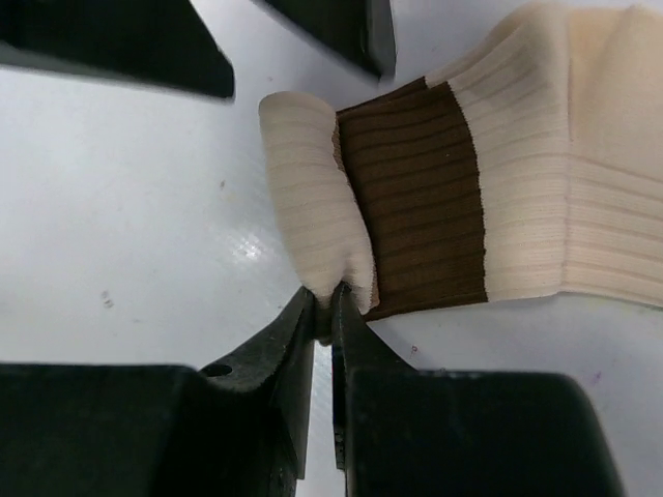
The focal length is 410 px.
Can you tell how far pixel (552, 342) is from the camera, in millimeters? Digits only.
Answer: 134
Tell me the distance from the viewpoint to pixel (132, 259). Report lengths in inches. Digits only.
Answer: 7.7
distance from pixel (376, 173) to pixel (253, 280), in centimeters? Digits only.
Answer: 6.9
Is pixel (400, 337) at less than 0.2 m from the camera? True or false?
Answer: True
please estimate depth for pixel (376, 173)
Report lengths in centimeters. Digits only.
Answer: 15.0
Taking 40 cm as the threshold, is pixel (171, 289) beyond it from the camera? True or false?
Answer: False
